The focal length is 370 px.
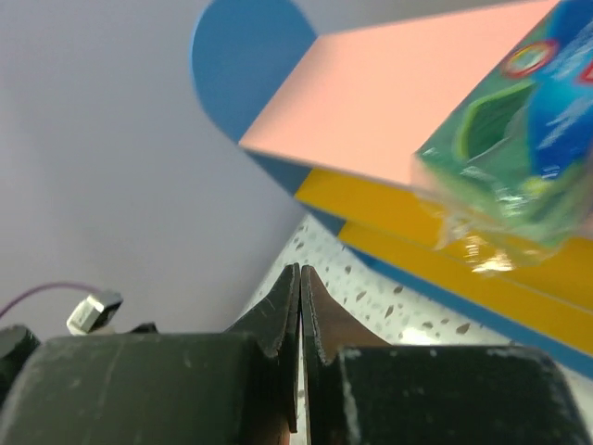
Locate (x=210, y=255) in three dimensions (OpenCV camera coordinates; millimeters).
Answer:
(-221, 65, 867)

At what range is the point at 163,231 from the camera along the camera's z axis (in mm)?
782

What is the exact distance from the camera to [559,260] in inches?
12.39

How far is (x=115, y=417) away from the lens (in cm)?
2.9

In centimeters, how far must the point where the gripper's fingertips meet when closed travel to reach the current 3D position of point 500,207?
9.8

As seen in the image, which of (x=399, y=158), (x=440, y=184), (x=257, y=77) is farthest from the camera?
(x=257, y=77)

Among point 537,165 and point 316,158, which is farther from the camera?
point 316,158

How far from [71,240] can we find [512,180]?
749 mm

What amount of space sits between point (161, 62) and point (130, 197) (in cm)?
26.6

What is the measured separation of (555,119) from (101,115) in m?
0.70

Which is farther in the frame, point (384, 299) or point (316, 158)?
point (384, 299)

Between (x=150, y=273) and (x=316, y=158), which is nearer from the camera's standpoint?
(x=316, y=158)

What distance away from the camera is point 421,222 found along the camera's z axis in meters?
0.42

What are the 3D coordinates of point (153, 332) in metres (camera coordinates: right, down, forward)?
(-0.200, 0.138, 0.481)

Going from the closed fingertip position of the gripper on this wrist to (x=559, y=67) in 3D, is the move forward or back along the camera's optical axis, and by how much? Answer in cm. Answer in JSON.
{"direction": "forward", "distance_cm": 3.2}

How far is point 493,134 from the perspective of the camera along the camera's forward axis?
0.18m

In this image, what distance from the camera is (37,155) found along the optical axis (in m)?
0.62

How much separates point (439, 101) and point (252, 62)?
0.889 ft

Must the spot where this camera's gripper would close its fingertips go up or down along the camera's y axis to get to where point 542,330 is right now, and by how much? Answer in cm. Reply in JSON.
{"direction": "down", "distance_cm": 9.9}

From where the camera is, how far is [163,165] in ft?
2.44

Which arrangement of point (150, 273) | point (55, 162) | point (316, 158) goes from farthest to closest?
point (150, 273)
point (55, 162)
point (316, 158)

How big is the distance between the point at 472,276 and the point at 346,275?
0.34m

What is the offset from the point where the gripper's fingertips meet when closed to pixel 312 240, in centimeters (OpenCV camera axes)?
(2.3, 1.3, 76.1)

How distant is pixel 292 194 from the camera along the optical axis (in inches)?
23.01

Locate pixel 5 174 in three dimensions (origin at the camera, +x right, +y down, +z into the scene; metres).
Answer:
(-0.503, -0.090, 0.606)

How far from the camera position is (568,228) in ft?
0.59

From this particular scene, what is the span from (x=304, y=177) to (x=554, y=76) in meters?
0.42
